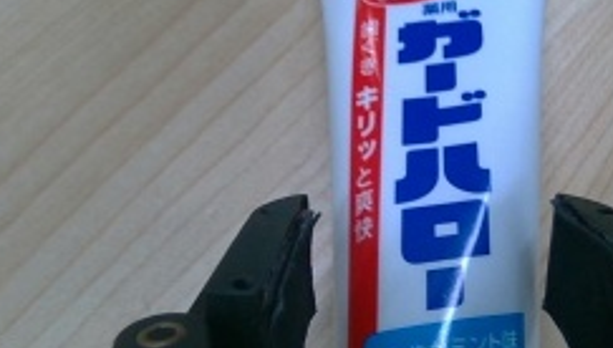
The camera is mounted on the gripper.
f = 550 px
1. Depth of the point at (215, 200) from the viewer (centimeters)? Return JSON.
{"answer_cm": 14.6}
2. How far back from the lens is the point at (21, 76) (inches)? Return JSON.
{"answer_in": 6.4}
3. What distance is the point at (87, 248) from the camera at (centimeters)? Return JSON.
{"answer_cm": 14.8}
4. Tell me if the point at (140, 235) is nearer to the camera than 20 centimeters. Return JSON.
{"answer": true}
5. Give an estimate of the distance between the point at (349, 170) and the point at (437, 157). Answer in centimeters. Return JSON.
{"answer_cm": 1.9}
